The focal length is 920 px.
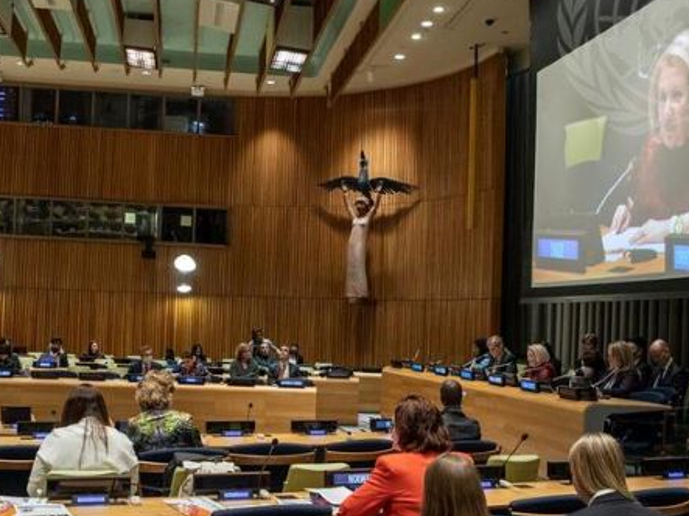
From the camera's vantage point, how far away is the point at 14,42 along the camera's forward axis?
16.4 meters

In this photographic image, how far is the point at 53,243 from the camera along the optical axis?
19832mm

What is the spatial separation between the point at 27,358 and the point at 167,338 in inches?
169

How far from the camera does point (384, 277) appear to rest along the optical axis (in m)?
19.5

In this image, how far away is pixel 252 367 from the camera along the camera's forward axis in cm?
1330

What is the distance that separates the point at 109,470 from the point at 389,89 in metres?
15.5

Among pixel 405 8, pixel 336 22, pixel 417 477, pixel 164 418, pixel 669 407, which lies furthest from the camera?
pixel 336 22

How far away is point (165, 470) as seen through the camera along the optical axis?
5494mm

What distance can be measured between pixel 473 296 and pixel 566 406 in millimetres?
8469

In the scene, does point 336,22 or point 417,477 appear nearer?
point 417,477

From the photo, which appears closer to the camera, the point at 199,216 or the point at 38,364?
the point at 38,364

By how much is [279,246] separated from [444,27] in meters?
7.02

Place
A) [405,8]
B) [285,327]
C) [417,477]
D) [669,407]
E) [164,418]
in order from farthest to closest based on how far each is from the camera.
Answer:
[285,327] → [405,8] → [669,407] → [164,418] → [417,477]

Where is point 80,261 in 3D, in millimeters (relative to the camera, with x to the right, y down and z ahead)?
(-5756, 86, 19868)

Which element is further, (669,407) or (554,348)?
(554,348)

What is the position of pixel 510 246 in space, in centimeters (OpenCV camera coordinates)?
(304, -22, 1713)

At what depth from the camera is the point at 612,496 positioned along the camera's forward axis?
344 cm

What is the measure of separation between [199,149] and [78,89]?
3032mm

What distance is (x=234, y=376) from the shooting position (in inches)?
499

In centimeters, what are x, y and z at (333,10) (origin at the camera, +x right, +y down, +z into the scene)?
(-16, -368, 1365)

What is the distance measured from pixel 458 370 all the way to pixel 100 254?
32.0 ft

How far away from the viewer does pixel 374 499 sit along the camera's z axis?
159 inches

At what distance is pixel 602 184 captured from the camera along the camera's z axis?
11.4 meters
